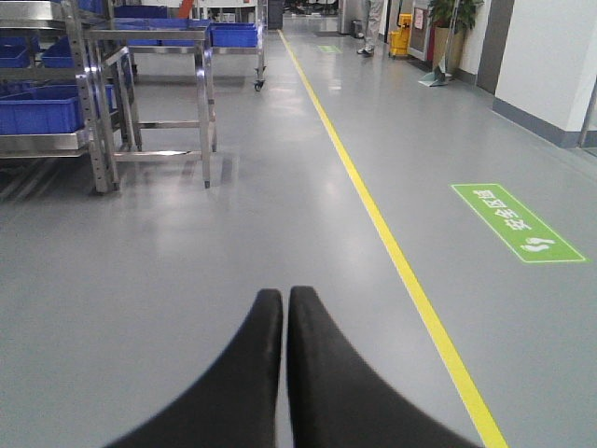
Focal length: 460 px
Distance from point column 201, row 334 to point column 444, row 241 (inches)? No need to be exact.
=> 43 inches.
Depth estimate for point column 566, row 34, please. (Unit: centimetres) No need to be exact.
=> 299 centimetres.
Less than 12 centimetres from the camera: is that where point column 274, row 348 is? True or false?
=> True.
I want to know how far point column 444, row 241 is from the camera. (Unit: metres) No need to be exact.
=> 1.98 metres.
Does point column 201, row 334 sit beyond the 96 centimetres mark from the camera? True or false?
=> True.
